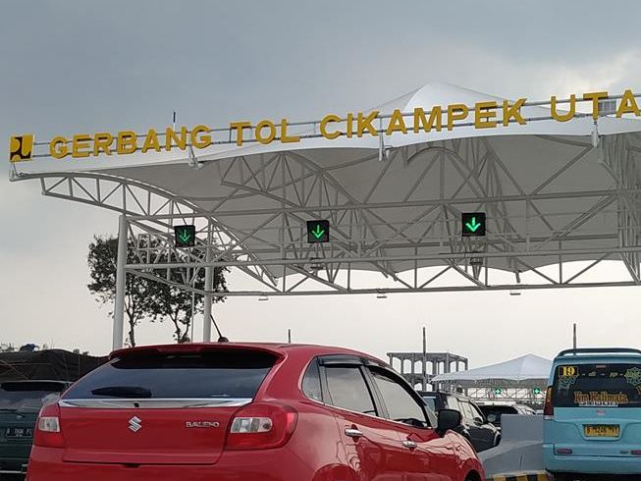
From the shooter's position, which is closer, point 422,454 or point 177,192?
point 422,454

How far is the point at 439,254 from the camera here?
103 ft

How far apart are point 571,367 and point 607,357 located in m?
0.54

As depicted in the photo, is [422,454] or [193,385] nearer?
[193,385]

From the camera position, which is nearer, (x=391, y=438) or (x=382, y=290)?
(x=391, y=438)

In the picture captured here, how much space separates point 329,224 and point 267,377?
75.5 ft

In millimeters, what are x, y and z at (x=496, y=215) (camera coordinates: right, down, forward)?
(4979, -706, 31776)

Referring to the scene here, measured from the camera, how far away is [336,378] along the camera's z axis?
7023 millimetres

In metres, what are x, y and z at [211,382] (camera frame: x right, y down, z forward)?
(-0.61, 0.80, 6.26)

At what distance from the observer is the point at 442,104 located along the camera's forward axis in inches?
935

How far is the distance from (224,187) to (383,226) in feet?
19.8

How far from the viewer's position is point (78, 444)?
20.5ft

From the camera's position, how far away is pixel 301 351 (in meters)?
6.77

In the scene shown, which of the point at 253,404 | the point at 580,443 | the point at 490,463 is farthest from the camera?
the point at 490,463

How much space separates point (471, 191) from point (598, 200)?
3.52 metres

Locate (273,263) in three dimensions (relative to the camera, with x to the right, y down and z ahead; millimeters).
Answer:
(-1344, 660, 31937)

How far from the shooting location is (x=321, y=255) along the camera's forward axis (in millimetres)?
33443

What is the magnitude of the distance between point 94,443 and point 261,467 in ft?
3.28

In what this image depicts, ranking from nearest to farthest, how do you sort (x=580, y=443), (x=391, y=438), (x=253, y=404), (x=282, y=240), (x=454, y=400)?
1. (x=253, y=404)
2. (x=391, y=438)
3. (x=580, y=443)
4. (x=454, y=400)
5. (x=282, y=240)

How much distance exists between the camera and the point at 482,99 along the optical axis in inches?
952

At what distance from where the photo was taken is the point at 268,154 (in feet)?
84.9

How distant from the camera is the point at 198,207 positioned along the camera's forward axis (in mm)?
31701

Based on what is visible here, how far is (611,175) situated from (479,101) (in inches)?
221
